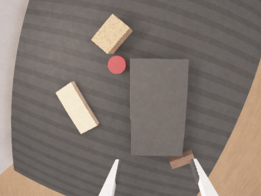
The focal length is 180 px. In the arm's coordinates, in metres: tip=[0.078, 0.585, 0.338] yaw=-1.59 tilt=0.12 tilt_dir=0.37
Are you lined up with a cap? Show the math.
Cap: pixel (116, 64)
Going straight down, the gripper lands at: (155, 96)
Offset right in the picture ~ -0.096 m
Offset up in the picture ~ 0.074 m
Picture right, in the arm's axes = (cos(yaw), sin(yaw)) = (cos(-1.59), sin(-1.59)) = (-0.019, -1.000)
Picture up, in the arm's axes = (-sin(yaw), cos(yaw)) = (1.000, -0.019)
Move = offset right * picture right + offset up * picture up = -0.096 * (-0.019, -1.000) + 0.074 * (1.000, -0.019) = (0.076, 0.095) m
New position = tip + move = (0.078, 0.585) + (0.076, 0.095) = (0.154, 0.680) m
Distance to move = sqrt(0.076**2 + 0.095**2) = 0.122 m
Lined up (within 0.02 m)? 0.122 >= 0.02, so no
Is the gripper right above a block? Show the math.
Block: pixel (181, 159)
Going straight down, the gripper lands at: (155, 96)
Offset right in the picture ~ 0.078 m
Offset up in the picture ~ -0.184 m
Picture right, in the arm's axes = (cos(yaw), sin(yaw)) = (cos(-1.59), sin(-1.59)) = (-0.019, -1.000)
Picture up, in the arm's axes = (-sin(yaw), cos(yaw)) = (1.000, -0.019)
Move = offset right * picture right + offset up * picture up = 0.078 * (-0.019, -1.000) + (-0.184) * (1.000, -0.019) = (-0.185, -0.075) m
New position = tip + move = (0.078, 0.585) + (-0.185, -0.075) = (-0.107, 0.510) m
Distance to move = sqrt((-0.185)**2 + (-0.075)**2) = 0.200 m
Lined up (within 0.02 m)? 0.200 >= 0.02, so no
